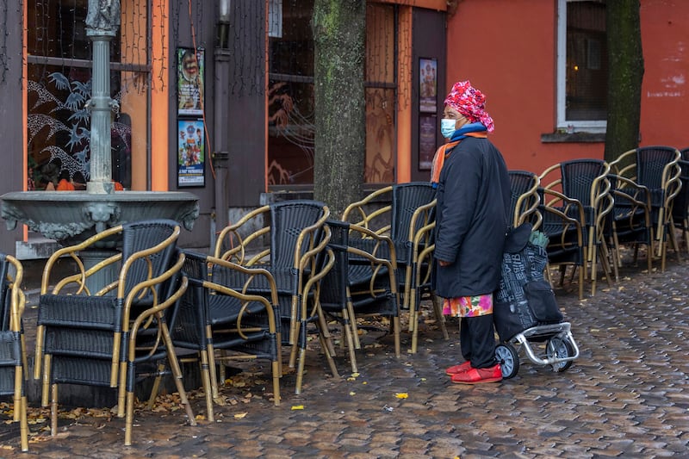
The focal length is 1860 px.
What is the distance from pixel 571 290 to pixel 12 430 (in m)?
8.87

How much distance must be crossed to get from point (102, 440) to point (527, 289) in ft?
10.8

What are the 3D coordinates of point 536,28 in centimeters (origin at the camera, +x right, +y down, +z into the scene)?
(286, -298, 2763)

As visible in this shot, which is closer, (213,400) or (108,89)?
(213,400)

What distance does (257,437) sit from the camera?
359 inches

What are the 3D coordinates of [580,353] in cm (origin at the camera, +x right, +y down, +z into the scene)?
(160, 84, 1257)

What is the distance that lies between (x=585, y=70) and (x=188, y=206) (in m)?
16.5

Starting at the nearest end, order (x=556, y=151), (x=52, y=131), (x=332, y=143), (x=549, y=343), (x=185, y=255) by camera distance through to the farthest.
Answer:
(x=185, y=255) → (x=549, y=343) → (x=332, y=143) → (x=52, y=131) → (x=556, y=151)

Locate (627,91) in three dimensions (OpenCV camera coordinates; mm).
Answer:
(3321, -1617, 21835)

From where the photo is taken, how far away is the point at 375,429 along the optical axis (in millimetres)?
9342

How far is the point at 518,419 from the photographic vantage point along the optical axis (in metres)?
9.63

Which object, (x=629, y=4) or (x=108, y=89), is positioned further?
(x=629, y=4)

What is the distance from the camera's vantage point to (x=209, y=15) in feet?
71.9

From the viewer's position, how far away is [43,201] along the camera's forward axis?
11.2 m

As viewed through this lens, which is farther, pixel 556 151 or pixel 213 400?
pixel 556 151

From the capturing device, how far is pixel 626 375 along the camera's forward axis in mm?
11363

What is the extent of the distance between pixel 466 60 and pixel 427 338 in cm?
1492

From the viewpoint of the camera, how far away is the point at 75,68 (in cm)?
1964

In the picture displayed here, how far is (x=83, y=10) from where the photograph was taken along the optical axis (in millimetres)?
19894

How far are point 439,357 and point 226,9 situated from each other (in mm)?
10000

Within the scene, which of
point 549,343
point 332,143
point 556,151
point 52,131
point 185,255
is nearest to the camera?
point 185,255

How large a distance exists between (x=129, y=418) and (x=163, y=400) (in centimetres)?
156

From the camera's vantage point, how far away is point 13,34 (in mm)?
18365
